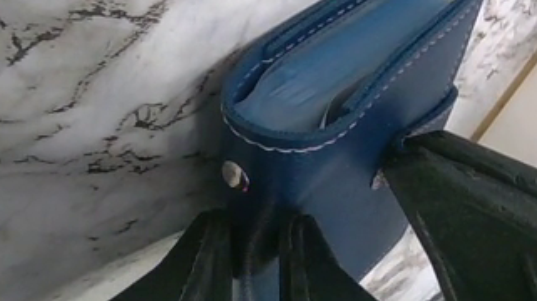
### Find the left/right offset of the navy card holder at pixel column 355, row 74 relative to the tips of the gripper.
Right 0.8 inches.

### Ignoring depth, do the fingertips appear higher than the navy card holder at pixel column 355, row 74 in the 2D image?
No.

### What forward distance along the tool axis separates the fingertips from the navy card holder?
Approx. 0.5 inches.

